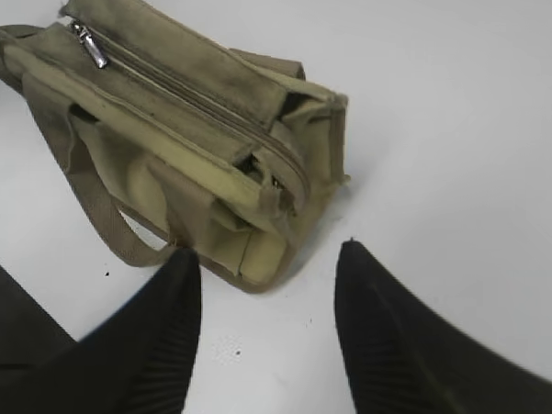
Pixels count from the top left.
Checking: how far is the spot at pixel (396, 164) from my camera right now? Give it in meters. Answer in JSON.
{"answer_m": 0.459}
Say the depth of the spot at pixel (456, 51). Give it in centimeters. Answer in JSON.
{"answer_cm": 50.6}
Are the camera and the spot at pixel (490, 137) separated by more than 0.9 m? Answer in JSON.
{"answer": false}
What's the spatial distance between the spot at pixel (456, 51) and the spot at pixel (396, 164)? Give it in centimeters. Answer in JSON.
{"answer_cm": 16.1}
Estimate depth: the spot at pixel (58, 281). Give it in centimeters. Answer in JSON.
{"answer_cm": 43.0}
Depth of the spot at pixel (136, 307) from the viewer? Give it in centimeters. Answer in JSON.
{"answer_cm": 8.8}
